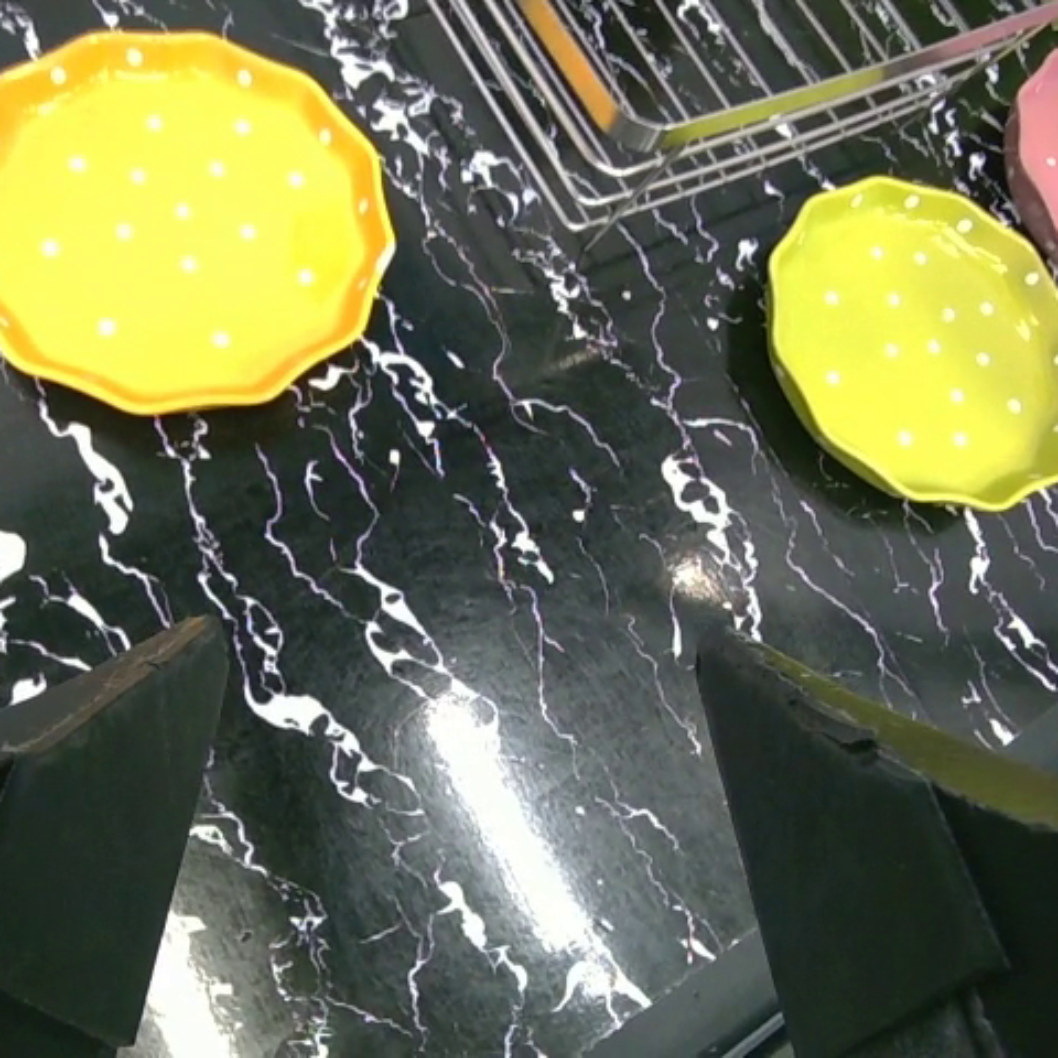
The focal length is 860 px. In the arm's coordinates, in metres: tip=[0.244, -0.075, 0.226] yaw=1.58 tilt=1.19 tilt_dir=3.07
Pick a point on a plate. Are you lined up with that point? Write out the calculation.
Plate: pixel (164, 225)
Where the gripper would land if it went straight down: (352, 743)
Error right in the image ≈ -0.099 m
Error up in the image ≈ 0.227 m
Image right, in the arm's axes = (cos(yaw), sin(yaw)) = (cos(1.58), sin(1.58)) = (-0.009, 1.000)
Image up, in the arm's axes = (-sin(yaw), cos(yaw)) = (-1.000, -0.009)
Move = error right × image right + error up × image up = -0.099 × (-0.009, 1.000) + 0.227 × (-1.000, -0.009) = (-0.226, -0.101) m
Target = tip + move = (0.244, -0.075) + (-0.226, -0.101) = (0.018, -0.176) m
Length of the move = √((-0.226)² + (-0.101)²) = 0.248 m
Lined up (within 0.02 m)? 0.248 ≥ 0.02, so no
